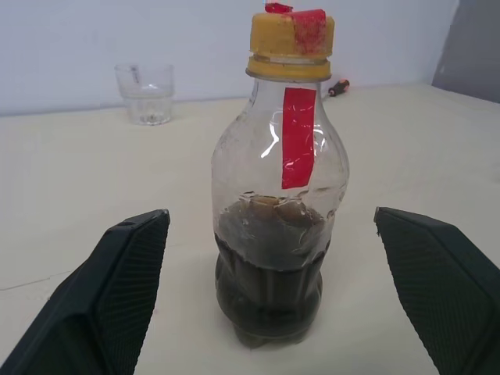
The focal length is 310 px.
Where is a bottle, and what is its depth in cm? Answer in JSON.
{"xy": [280, 164], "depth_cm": 11.9}
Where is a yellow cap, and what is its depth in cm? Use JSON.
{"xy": [291, 43], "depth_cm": 10.5}
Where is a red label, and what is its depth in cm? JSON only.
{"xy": [299, 101], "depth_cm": 11.6}
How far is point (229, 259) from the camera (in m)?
0.15
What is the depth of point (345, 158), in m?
0.14
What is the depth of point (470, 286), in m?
0.06
